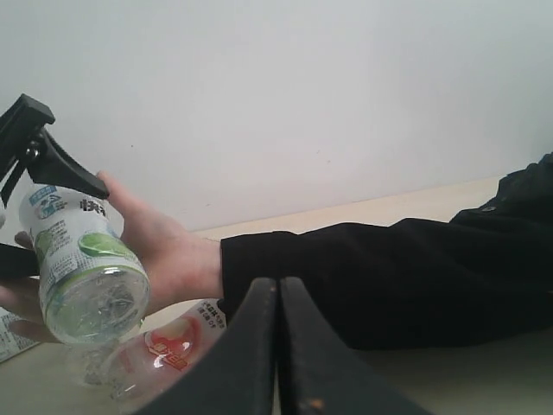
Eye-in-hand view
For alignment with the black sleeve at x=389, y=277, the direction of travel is right.
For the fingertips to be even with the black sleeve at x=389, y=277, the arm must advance 6.7 in.
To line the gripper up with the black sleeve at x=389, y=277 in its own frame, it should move 3.3 in right and 3.8 in down.
